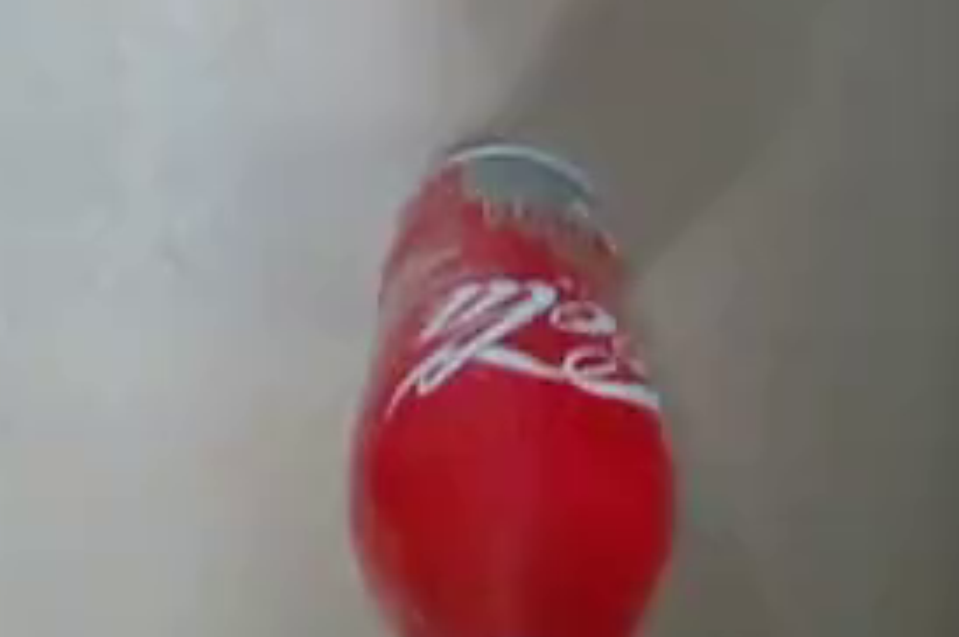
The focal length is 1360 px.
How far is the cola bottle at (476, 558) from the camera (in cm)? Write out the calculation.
Actual size ≈ 4.5 cm
Opposite edges: (362, 558), (666, 558)
Apparent size = 666 − 362 = 304 px
Depth = focal length × actual size / apparent size = 1360 × 4.5 / 304 = 20.1 cm
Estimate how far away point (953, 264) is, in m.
0.313
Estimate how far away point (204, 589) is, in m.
0.352
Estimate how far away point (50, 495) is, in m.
0.345
